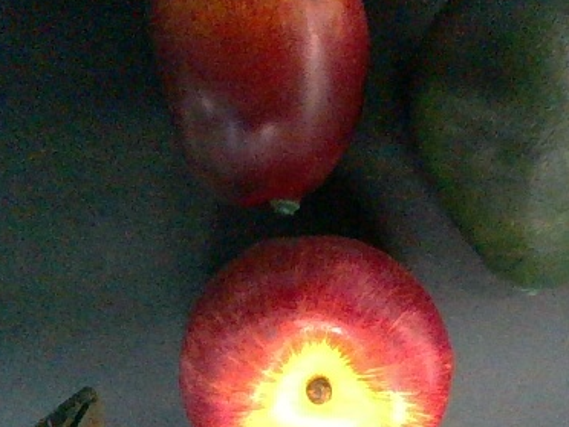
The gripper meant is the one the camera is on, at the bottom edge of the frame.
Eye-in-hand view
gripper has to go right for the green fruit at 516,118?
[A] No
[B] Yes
[B] Yes
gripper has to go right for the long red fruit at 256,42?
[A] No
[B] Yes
[A] No
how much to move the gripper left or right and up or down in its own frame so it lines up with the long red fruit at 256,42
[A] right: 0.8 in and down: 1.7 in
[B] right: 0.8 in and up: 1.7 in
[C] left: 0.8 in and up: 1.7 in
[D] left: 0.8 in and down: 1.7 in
[C] left: 0.8 in and up: 1.7 in
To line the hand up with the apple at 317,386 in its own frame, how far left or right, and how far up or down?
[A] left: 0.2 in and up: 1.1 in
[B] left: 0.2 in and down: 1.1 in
[B] left: 0.2 in and down: 1.1 in
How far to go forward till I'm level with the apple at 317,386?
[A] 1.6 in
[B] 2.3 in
[A] 1.6 in
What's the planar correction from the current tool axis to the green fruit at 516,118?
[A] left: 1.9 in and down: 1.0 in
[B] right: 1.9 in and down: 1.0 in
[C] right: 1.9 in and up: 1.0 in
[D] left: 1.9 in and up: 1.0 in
[C] right: 1.9 in and up: 1.0 in
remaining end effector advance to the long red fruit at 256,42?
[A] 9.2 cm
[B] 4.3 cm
[A] 9.2 cm
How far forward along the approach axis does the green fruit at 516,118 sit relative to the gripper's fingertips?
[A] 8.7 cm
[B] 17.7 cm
[A] 8.7 cm
